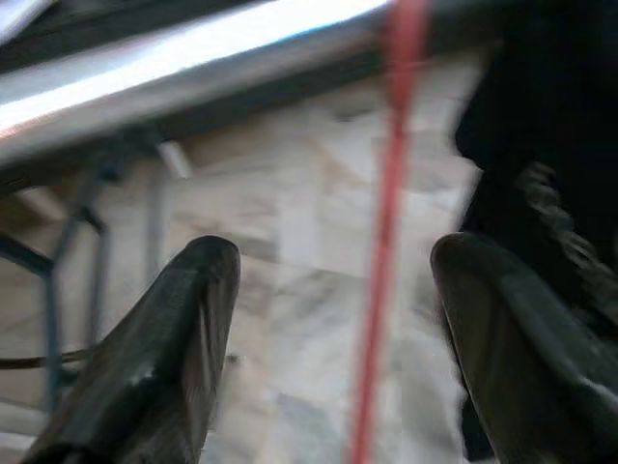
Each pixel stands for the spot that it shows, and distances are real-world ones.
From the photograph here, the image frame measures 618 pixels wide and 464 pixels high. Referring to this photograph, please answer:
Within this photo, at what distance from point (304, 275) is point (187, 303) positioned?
94.7 centimetres

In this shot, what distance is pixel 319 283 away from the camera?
989 millimetres

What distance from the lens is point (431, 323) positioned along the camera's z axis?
2.974 ft

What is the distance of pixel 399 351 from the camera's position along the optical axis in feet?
2.897

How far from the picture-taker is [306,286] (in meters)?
0.988

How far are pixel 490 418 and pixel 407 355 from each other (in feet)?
2.814

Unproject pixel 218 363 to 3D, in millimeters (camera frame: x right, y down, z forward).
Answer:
(-19, 27, 81)

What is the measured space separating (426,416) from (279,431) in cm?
30.9

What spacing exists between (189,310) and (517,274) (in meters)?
0.059

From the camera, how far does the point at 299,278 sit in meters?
1.003

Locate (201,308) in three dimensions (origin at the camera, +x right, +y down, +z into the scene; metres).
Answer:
(-0.019, 0.013, 0.067)

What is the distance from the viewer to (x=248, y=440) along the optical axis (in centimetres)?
82.8

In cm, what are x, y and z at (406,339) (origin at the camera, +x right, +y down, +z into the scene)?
(21.2, 24.0, 89.3)

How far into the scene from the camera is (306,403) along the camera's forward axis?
84.9 centimetres

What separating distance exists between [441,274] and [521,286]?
0.028 m

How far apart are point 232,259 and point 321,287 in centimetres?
90.0

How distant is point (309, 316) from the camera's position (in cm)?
94.5

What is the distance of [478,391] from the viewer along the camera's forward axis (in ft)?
0.248
